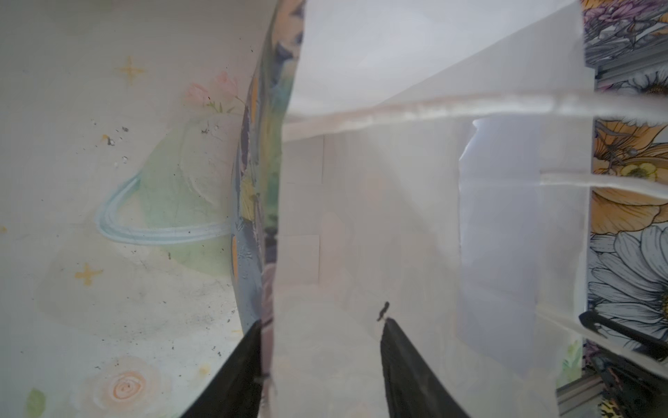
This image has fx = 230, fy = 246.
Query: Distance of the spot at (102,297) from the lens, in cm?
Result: 26.2 centimetres from the camera.
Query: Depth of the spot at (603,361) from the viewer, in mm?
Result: 557 millimetres or so.
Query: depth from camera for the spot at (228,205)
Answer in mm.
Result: 296 millimetres.
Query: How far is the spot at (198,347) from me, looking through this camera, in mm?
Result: 296 millimetres, roughly.
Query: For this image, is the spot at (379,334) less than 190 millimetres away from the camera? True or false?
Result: False.
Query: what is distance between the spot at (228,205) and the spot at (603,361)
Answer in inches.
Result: It's about 35.3 inches.
